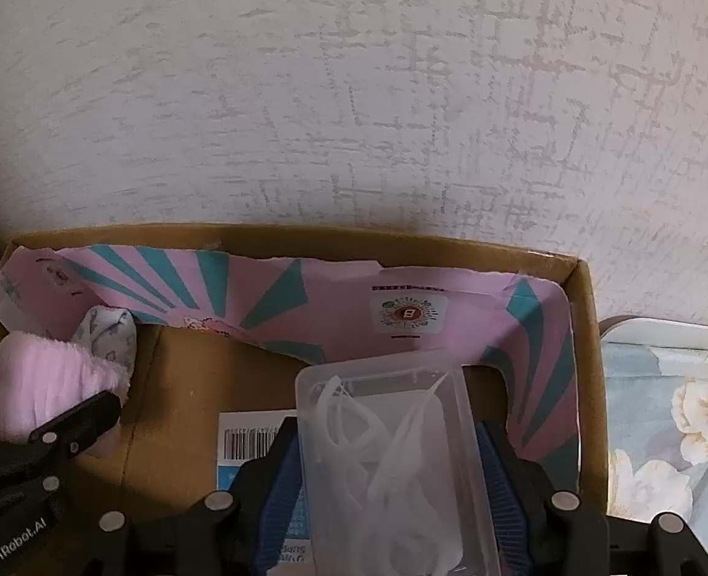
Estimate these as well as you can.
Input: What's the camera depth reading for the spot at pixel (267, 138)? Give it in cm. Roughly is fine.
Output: around 11 cm
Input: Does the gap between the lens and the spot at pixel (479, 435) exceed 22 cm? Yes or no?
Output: no
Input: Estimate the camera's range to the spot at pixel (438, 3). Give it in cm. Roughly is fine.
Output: around 7 cm
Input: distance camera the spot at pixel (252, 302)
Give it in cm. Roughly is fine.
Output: around 16 cm
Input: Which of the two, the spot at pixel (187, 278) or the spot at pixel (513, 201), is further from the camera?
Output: the spot at pixel (187, 278)
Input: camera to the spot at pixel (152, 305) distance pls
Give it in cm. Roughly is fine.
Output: around 19 cm
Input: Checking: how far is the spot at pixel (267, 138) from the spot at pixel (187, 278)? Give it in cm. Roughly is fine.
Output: around 8 cm
